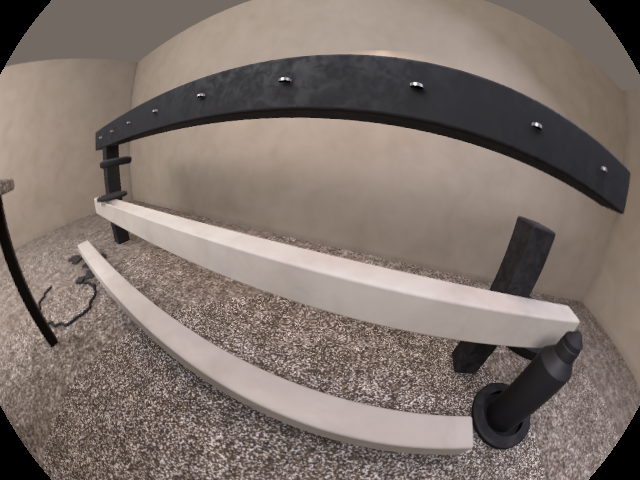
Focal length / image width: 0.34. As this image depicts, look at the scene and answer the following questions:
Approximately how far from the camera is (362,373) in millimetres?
722

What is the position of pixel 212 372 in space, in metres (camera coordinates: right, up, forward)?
(-0.332, -0.409, 0.526)

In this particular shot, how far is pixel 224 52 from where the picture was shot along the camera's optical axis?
55.45 inches

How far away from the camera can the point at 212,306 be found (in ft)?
3.186

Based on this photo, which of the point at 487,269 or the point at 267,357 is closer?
the point at 267,357

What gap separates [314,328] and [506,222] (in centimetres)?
156.2

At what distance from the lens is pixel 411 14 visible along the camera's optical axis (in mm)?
875

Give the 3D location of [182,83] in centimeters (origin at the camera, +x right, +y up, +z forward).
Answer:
(-156.4, 178.0, 166.0)

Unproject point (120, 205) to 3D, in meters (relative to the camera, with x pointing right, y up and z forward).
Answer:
(-1.289, 0.223, 0.970)

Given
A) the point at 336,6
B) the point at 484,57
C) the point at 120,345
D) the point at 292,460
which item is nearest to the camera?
the point at 292,460

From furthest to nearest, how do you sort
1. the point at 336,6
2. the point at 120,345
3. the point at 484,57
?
the point at 336,6 → the point at 484,57 → the point at 120,345

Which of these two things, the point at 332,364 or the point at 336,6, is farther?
the point at 336,6

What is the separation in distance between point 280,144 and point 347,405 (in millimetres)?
1709

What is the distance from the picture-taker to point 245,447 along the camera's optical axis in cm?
40.6

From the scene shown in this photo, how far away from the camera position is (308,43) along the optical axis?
3.974 ft

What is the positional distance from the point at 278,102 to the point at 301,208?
1214 millimetres

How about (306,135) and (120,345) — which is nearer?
(120,345)

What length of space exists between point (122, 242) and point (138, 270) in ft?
2.064

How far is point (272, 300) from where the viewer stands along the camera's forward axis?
1.088m

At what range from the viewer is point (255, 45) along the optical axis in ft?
4.321

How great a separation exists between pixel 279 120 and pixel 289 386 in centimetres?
172.1

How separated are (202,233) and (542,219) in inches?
88.13

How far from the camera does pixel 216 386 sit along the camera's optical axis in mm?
526
